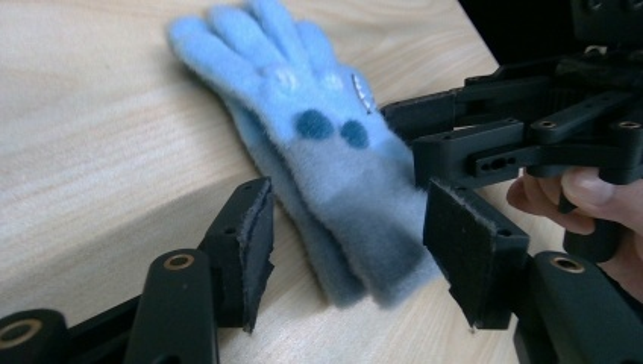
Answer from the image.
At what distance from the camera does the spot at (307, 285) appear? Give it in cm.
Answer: 11.8 centimeters
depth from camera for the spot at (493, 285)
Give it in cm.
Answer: 6.9 centimeters
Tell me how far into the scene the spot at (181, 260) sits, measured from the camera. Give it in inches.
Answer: 2.5 inches
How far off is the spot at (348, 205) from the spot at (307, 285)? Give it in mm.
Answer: 33 millimeters
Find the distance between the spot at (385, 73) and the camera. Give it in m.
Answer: 0.211 meters
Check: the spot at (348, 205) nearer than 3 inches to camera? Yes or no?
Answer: no
